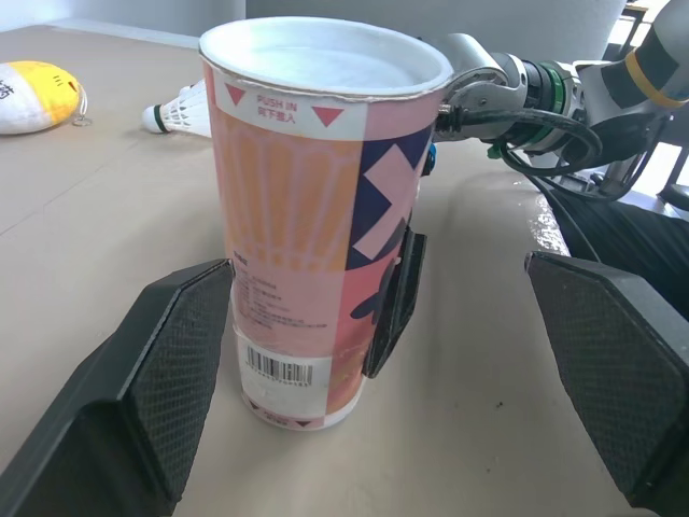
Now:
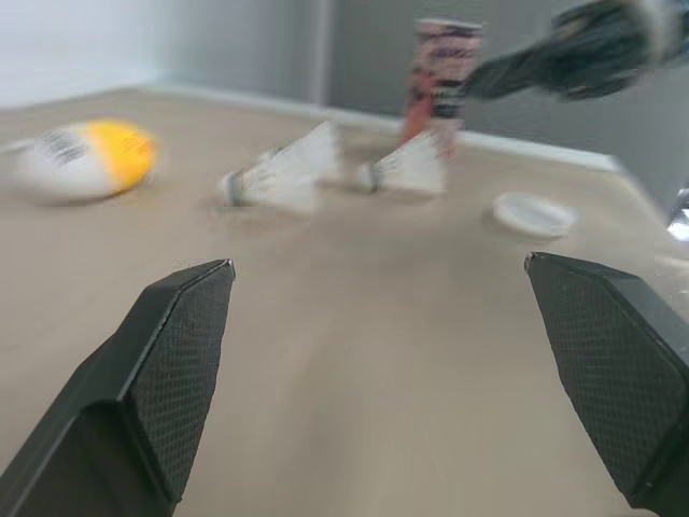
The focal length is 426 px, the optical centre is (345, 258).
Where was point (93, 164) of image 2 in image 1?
[23, 98]
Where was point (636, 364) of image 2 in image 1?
on the gripper
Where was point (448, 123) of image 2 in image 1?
hidden
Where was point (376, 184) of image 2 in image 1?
hidden
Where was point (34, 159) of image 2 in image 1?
out of view
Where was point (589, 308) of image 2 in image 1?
on the gripper
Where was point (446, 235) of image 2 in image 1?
hidden
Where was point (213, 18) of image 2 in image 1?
out of view
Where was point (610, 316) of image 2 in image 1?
on the gripper
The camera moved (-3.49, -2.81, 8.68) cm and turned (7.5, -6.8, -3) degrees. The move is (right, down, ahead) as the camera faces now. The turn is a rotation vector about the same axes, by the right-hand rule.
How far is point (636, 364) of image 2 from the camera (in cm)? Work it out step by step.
Same point in image 1: it moves with the camera, so can't triangulate
Estimated depth ~ 6.4 cm
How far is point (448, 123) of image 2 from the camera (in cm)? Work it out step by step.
Same point in image 1: hidden, so can't triangulate
Estimated depth ~ 45.2 cm
